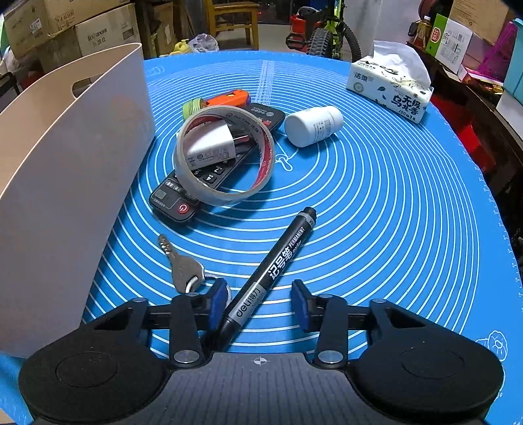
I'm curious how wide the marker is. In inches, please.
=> 0.6
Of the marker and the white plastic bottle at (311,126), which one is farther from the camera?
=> white plastic bottle
